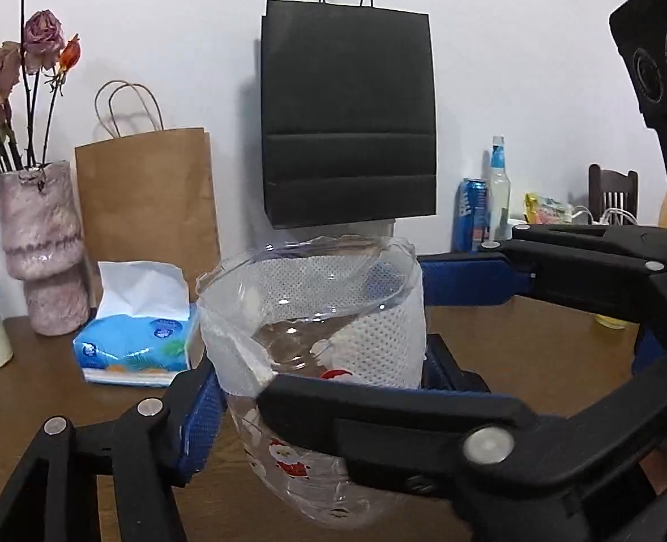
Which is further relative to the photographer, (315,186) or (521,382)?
(315,186)

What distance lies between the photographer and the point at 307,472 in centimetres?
8.7

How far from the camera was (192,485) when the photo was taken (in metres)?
0.215

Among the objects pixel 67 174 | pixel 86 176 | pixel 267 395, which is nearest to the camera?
pixel 267 395

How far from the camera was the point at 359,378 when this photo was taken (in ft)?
0.261

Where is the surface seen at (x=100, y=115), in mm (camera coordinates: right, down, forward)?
(-352, -228, 401)

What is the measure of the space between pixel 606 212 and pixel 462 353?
0.667 meters

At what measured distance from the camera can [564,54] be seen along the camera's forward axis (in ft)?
2.377

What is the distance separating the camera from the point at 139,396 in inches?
11.96

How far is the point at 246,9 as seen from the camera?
1.405ft

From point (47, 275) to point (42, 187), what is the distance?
0.380ft

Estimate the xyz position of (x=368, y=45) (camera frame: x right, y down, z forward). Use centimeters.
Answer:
(5.0, -31.0, 40.9)

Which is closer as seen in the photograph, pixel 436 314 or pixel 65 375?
pixel 65 375

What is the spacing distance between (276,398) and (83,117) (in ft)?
1.802

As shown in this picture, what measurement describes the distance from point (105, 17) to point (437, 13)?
0.624m

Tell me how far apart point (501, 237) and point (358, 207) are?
425 mm

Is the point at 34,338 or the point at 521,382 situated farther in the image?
the point at 34,338

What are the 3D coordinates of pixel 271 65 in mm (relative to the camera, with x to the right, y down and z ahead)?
(-80, -263, 390)

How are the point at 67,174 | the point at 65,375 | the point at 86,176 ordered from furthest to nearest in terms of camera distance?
the point at 86,176
the point at 67,174
the point at 65,375

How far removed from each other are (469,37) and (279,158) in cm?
54.2

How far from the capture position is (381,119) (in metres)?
0.451

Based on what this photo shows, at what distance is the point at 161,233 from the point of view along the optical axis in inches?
17.51

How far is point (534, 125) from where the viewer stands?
2.475ft
